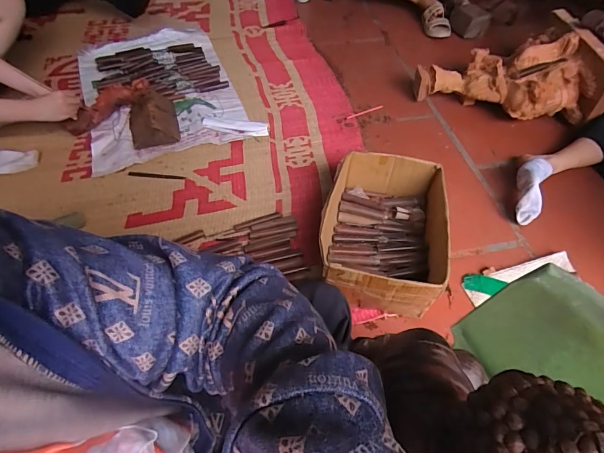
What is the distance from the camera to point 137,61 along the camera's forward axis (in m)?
1.221

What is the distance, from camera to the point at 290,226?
0.877 meters

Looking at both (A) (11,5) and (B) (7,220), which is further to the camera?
(A) (11,5)

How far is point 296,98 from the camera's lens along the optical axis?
1169 mm

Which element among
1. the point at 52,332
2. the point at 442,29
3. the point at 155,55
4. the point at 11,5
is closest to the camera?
the point at 52,332

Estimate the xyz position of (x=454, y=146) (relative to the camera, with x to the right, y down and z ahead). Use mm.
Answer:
(461, -243, 1077)

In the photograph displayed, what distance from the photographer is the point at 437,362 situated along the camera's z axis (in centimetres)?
19.3

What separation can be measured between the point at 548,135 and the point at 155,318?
122.6cm

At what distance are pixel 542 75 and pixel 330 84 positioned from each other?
0.638 m

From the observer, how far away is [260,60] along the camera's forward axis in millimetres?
1271

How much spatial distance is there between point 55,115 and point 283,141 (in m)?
0.575

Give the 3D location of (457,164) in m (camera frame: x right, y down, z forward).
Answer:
(0.453, -0.185, 1.045)

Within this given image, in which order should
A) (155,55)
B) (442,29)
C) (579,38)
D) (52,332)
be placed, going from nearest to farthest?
(52,332), (579,38), (155,55), (442,29)

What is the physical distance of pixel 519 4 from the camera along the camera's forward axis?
136.9 cm

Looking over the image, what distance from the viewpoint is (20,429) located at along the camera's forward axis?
0.535 feet

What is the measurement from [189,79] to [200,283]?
1134 millimetres

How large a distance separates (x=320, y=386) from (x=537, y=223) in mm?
945

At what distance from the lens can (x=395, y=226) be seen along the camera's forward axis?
86.6 cm

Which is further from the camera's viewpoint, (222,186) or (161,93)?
(161,93)

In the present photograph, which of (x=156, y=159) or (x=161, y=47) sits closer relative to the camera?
(x=156, y=159)

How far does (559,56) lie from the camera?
1.029 metres

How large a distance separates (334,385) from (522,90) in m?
1.147

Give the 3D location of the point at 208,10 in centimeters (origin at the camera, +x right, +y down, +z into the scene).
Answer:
(-37.9, -88.0, 142.3)
